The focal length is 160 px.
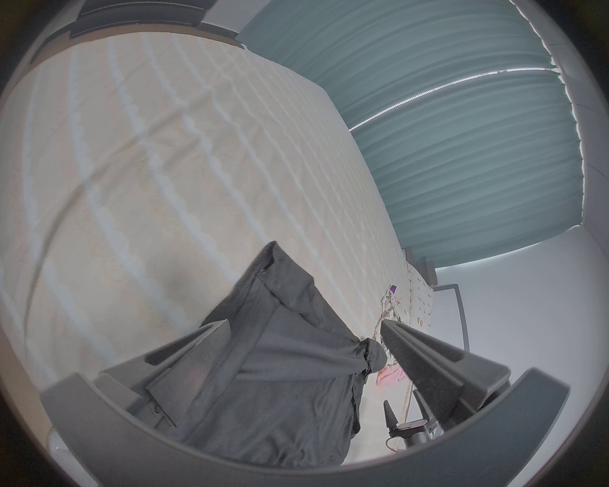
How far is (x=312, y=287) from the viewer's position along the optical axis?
0.914 feet

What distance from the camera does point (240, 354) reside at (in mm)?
164

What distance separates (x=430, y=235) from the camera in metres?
1.442

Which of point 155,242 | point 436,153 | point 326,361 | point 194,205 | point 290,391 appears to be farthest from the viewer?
point 436,153

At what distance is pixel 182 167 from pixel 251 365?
258mm

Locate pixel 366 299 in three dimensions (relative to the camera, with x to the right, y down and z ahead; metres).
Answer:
(0.195, 0.174, 0.479)

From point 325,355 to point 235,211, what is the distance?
0.297 m

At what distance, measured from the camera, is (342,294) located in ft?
1.239

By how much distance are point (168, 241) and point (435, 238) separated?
1.986 m

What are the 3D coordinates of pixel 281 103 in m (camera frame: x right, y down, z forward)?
(-0.063, -0.397, 0.377)

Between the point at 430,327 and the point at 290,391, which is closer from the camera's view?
the point at 290,391

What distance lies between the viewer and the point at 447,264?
5.022 ft

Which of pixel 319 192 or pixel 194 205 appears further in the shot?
pixel 319 192

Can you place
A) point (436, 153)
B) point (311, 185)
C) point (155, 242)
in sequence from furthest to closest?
point (436, 153), point (311, 185), point (155, 242)

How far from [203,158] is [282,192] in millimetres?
148

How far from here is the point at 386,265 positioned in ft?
2.444

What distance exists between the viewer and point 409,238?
1.581 metres

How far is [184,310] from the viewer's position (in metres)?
0.139

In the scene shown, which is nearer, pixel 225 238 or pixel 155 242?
pixel 155 242

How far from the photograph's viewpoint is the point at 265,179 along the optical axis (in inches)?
10.61

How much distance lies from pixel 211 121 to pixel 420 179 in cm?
157.7

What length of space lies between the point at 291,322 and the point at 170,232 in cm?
20.3

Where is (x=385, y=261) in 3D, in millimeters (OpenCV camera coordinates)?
(398, 88, 753)
